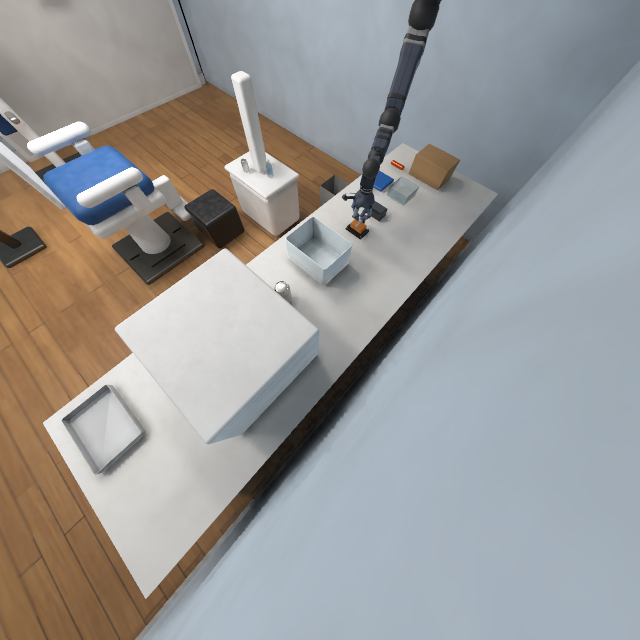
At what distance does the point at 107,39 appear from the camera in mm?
2520

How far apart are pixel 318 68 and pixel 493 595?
10.998ft

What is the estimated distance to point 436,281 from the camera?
6.606 ft

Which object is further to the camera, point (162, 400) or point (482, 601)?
point (162, 400)

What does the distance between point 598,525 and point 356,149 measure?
10.431ft

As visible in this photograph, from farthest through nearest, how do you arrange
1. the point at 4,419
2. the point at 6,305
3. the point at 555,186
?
the point at 6,305, the point at 4,419, the point at 555,186

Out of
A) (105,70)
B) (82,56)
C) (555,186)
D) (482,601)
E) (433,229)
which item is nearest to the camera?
(482,601)

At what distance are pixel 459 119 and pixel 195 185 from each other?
2656 millimetres

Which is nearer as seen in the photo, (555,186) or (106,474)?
(555,186)

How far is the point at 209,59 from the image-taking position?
311.6cm

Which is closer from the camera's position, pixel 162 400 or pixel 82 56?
pixel 162 400

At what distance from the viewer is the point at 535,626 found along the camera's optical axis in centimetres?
6.1

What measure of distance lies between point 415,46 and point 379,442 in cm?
139.3

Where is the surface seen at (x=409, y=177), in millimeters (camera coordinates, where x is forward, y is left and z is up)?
(1435, -572, 911)

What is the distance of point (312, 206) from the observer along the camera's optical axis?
2.50m

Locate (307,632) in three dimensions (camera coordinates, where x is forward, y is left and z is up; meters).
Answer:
(0.135, 0.008, -0.188)

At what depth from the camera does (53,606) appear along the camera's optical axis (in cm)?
126.9

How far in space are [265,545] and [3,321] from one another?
3.04m

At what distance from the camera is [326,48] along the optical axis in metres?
2.05

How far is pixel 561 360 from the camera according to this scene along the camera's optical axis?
4.77 inches

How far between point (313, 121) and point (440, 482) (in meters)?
3.52

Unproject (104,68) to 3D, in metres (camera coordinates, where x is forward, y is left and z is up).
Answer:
(2.629, 2.525, 2.946)

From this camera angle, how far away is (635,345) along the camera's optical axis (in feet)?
0.30
